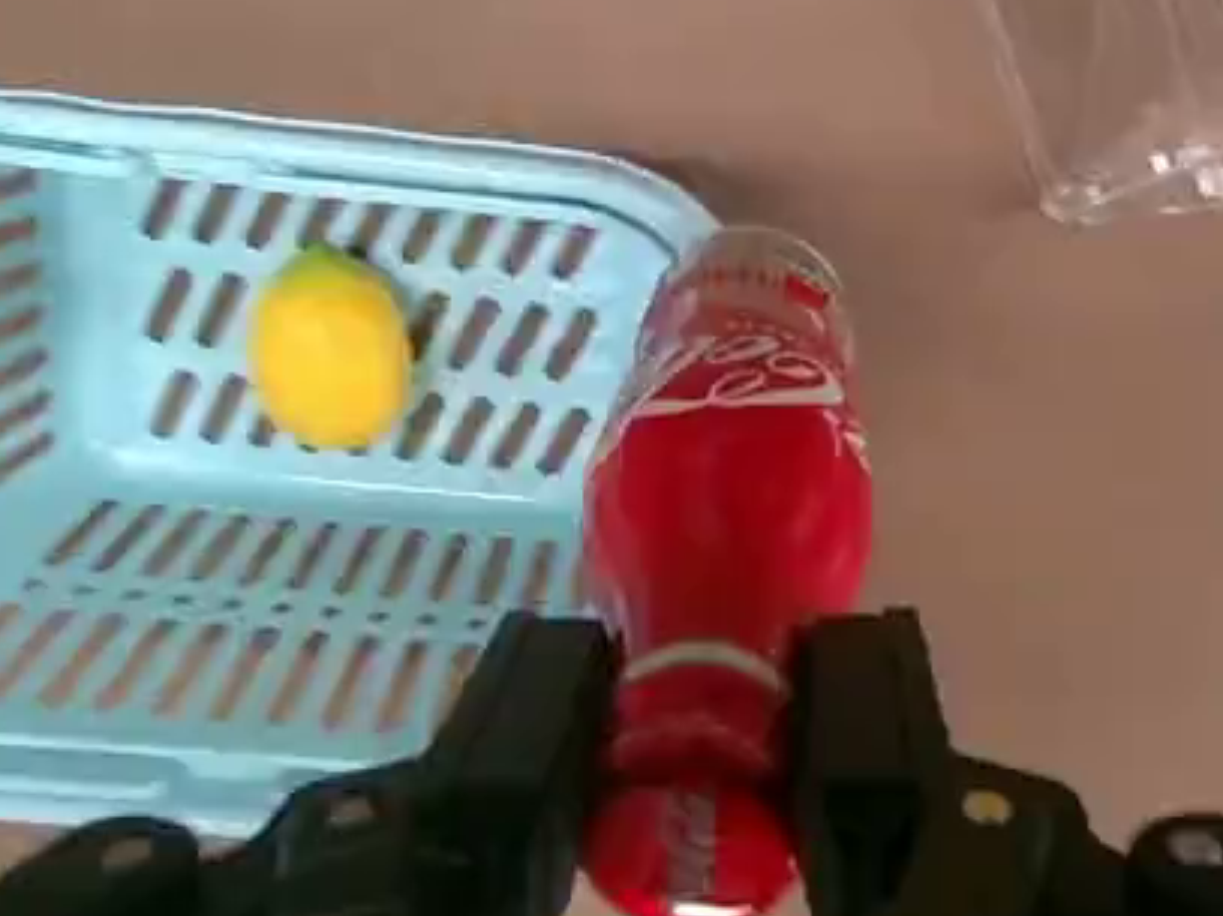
The blue basket at 103,596 is fixed in place; which horizontal direction should the yellow fruit at 332,361 be shifted to reach it? -> left
Is the measured width of the yellow fruit at 332,361 below 40 millimeters? True or false? -> False
The blue basket at 103,596 is the goal: which vertical direction on screen gets the yellow fruit at 332,361 there? -> down
